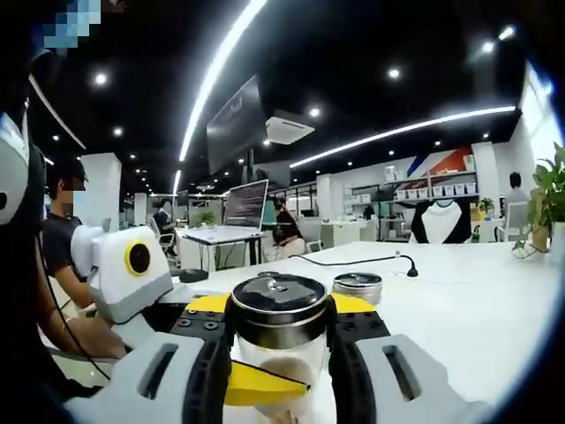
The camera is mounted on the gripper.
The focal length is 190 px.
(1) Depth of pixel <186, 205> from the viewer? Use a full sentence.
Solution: The camera sees pixel <186, 205> at a depth of 397 centimeters.
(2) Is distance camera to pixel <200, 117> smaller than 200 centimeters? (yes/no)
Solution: no
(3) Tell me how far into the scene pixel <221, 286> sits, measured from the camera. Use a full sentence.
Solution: Measured from the camera, pixel <221, 286> is 47 centimeters away.
